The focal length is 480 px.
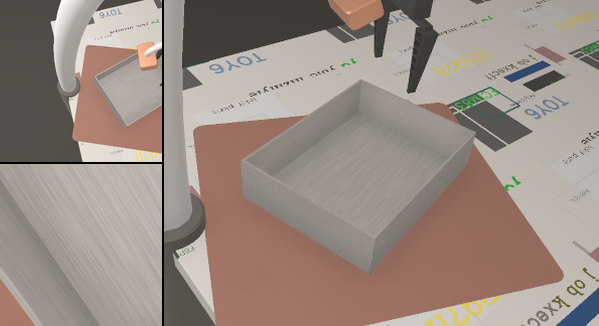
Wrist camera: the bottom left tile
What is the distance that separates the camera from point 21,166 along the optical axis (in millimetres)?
277

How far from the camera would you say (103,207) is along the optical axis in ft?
0.919

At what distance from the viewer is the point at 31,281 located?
10.03 inches

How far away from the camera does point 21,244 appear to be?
0.870 feet
